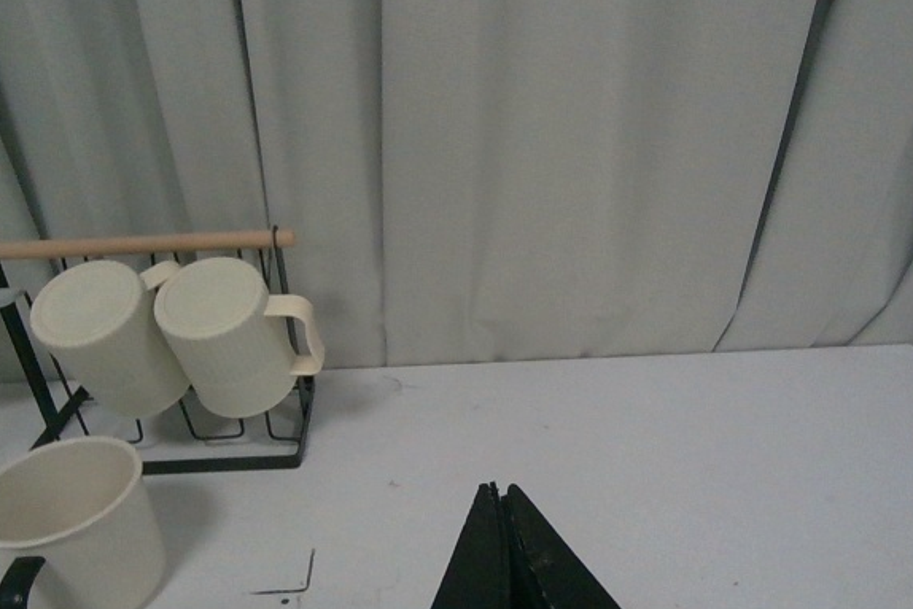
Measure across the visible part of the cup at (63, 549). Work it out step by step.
True size: about 8.2 cm
Edge pixels: (11, 564), (157, 524)
Apparent size = sqrt((157 - 11)^2 + (564 - 524)^2) = 151 px
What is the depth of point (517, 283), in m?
0.585
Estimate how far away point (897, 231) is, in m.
0.576
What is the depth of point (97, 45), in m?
0.450
